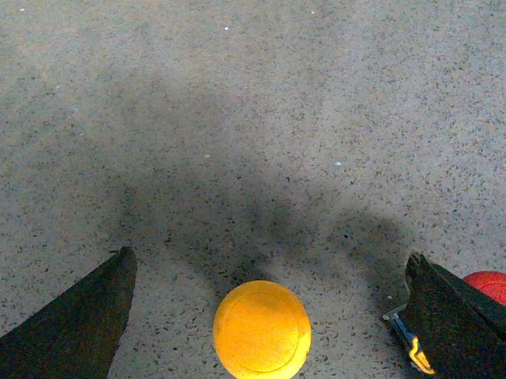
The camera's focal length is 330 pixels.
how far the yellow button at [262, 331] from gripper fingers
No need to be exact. I'd put it at 4 centimeters.
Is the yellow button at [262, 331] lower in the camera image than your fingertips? Yes.
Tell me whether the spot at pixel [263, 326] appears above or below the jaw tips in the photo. In the photo, the spot at pixel [263, 326] is below the jaw tips.
